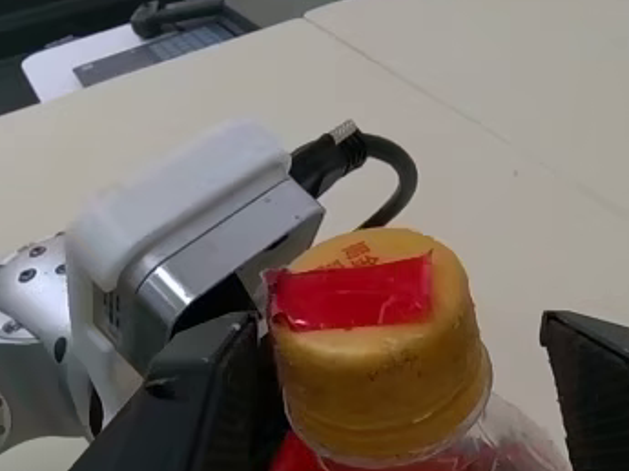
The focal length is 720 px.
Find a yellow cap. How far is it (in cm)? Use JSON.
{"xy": [378, 393], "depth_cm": 8.7}
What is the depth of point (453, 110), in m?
0.524
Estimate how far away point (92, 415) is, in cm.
19.8
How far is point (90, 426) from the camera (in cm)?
20.3
